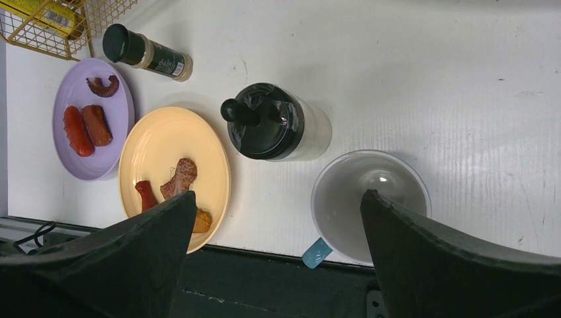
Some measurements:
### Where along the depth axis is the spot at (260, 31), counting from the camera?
Estimated at 35.3 centimetres.

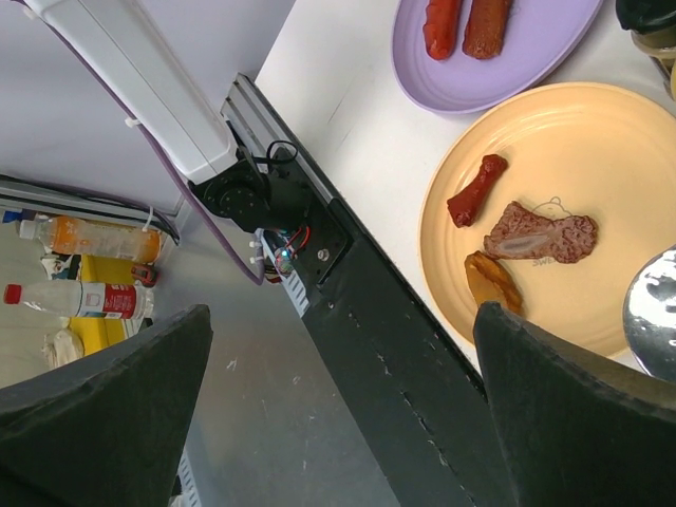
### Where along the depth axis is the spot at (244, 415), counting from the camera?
Estimated at 59.7 centimetres.

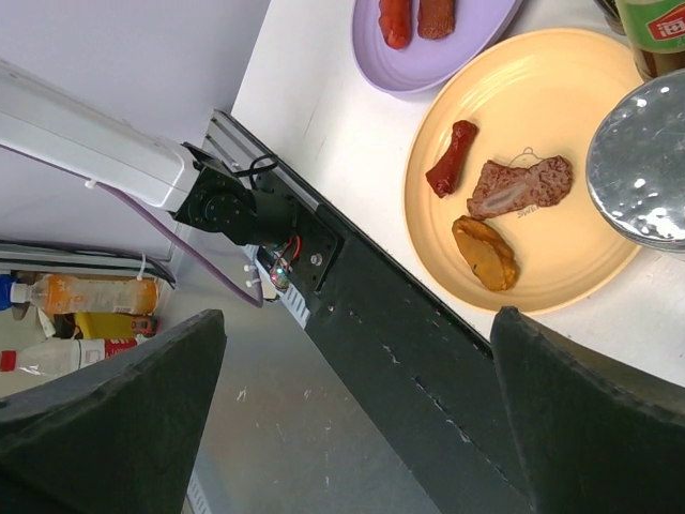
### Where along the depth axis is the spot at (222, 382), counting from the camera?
Estimated at 66.6 centimetres.

